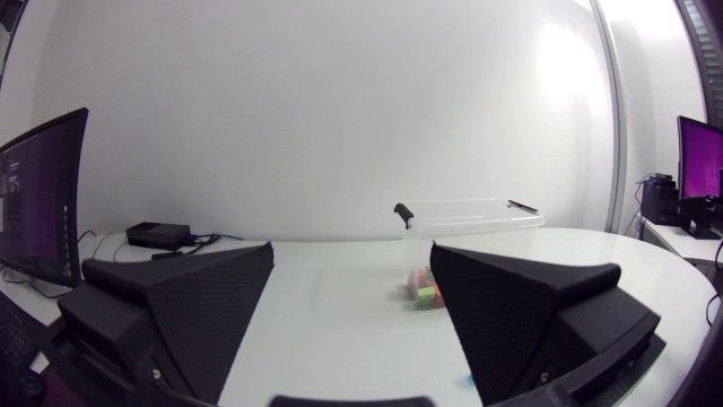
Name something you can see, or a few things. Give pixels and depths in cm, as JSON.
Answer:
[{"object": "container", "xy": [463, 226], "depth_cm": 37.9}]

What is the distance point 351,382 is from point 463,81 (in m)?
0.875

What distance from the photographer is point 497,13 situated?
72.1 centimetres

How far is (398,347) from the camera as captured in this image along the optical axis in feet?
1.083

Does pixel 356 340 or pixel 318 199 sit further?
pixel 318 199

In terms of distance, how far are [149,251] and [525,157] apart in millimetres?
1368

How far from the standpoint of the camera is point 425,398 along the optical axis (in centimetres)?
22.0

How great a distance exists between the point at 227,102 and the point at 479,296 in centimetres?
86.4

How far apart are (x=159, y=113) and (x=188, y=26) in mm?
349

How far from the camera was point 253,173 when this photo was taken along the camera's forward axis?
783 millimetres

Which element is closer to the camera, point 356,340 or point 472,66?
point 356,340

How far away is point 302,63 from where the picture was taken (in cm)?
73.5

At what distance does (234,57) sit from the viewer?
0.720 meters

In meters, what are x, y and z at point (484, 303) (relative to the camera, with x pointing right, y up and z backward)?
(0.040, -0.036, -0.064)

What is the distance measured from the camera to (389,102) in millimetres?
766

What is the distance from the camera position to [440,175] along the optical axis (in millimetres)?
807

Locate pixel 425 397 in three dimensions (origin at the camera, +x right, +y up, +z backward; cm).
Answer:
(9.0, -25.7, -22.0)
